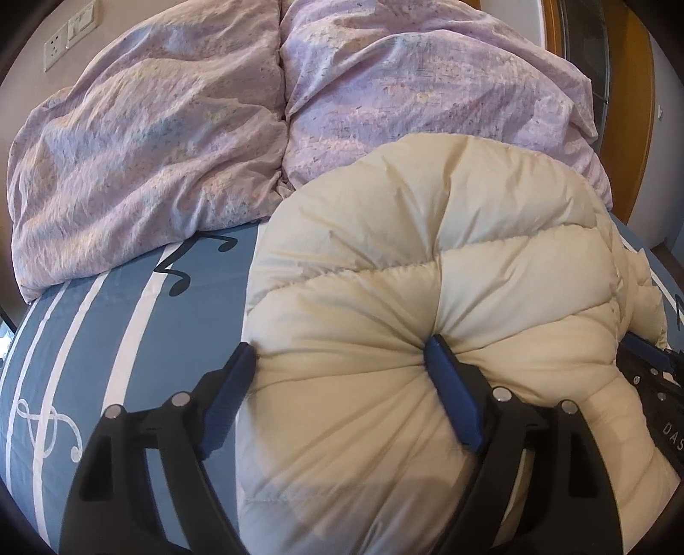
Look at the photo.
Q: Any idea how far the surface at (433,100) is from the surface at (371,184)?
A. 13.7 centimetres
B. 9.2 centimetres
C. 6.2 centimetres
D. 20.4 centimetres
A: D
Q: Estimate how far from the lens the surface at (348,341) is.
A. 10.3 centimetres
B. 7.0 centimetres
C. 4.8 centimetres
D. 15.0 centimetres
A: A
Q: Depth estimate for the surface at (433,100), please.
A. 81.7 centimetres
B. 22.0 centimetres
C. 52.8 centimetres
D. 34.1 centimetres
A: B
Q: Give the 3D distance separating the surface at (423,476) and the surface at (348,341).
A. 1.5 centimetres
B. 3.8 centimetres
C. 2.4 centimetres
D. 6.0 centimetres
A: D
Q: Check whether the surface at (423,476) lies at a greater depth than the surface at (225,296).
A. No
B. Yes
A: A
